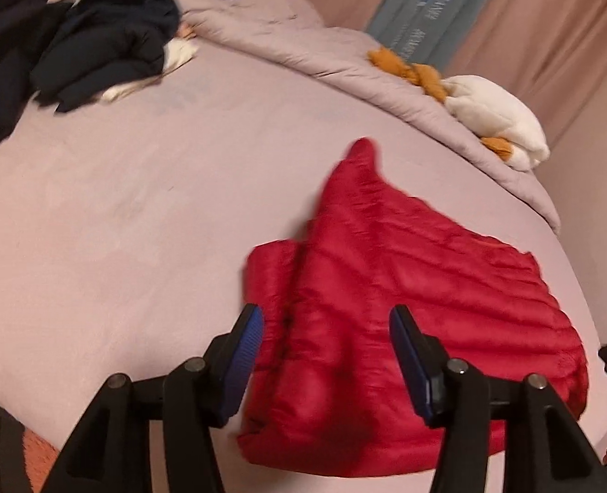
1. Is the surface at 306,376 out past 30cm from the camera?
No
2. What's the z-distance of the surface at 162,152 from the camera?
Close to 31.2cm.
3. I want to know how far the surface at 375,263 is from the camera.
Approximately 20.2cm.
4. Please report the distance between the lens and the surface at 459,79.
That's 75.2cm.
